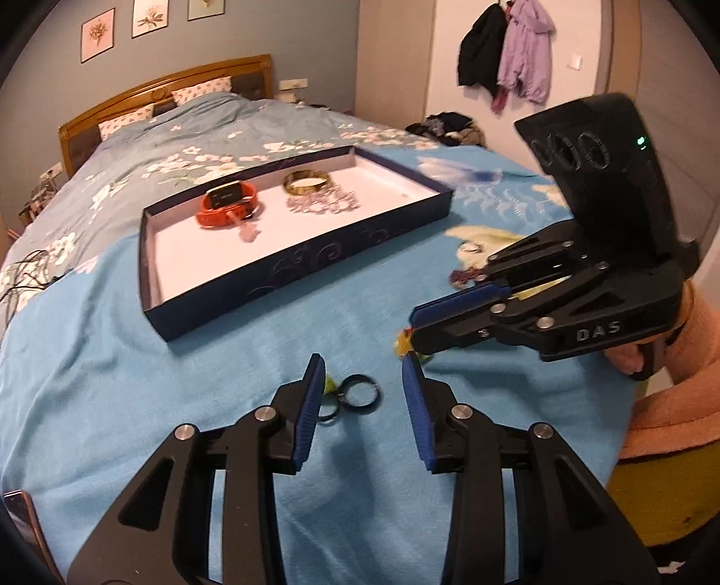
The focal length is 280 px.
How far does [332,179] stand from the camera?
335 millimetres

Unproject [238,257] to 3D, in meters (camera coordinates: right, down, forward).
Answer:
(-0.106, -0.028, 0.218)

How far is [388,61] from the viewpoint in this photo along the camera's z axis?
5.597 ft

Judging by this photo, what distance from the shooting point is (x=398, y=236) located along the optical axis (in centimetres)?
24.9

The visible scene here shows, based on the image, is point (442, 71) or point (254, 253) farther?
point (442, 71)

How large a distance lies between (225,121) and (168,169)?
3.391ft

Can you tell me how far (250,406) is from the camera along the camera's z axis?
13.1 centimetres

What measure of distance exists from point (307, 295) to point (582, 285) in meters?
0.168

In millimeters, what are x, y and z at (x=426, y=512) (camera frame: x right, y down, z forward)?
(29, 104, 96)

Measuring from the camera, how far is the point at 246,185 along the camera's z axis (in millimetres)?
278

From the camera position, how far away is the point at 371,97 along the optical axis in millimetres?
2083

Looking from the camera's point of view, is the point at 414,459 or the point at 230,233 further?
the point at 230,233

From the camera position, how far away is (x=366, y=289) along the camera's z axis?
0.654 feet

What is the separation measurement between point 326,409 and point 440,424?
3.02 inches

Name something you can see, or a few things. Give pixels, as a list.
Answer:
- black double ring (358, 393)

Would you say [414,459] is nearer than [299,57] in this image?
Yes

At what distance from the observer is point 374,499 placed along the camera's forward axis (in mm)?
101

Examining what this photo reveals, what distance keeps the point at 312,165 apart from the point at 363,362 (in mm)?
285
